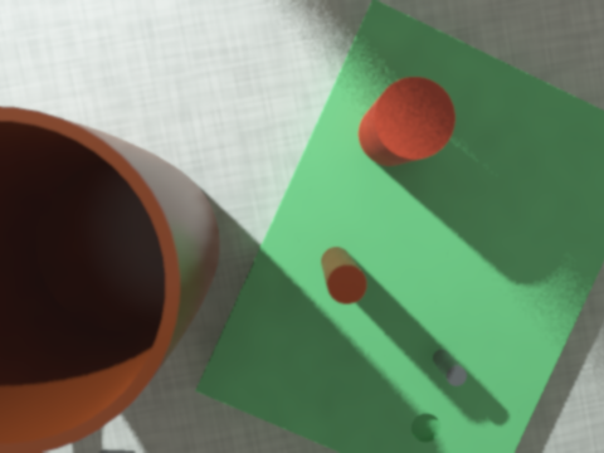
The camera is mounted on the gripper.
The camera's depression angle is 87°.
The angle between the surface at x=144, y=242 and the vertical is 90°.
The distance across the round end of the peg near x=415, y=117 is 1 in.
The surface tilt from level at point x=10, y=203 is 87°.
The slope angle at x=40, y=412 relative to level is 89°.
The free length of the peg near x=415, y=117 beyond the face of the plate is 2 in.
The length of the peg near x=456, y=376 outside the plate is 1 in.
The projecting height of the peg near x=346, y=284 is 2 in.
